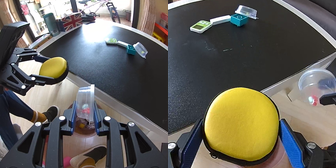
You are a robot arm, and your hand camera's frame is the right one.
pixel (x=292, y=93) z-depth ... 70.7 cm
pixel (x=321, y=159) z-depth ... 5.6 cm
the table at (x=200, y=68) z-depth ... 18.8 cm
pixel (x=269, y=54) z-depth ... 23.7 cm
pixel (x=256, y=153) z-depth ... 8.7 cm
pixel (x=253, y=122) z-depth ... 10.1 cm
